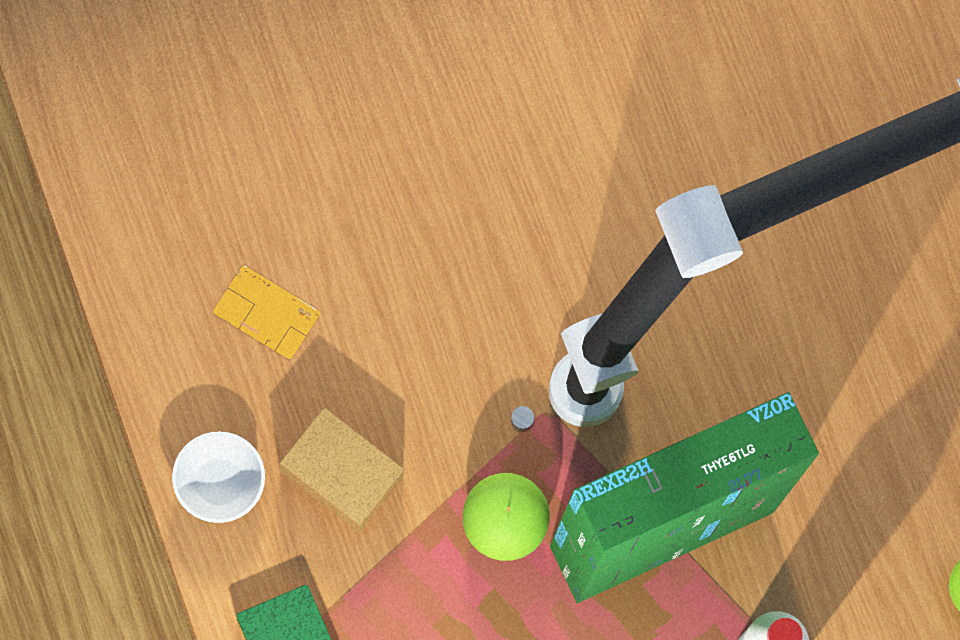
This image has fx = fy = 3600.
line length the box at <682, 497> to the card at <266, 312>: 0.52 m.
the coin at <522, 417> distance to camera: 3.34 m.
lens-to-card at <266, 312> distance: 3.35 m.
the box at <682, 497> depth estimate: 3.02 m.
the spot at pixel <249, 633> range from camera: 3.26 m.
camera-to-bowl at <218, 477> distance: 3.31 m.
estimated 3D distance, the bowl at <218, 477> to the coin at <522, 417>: 0.29 m.
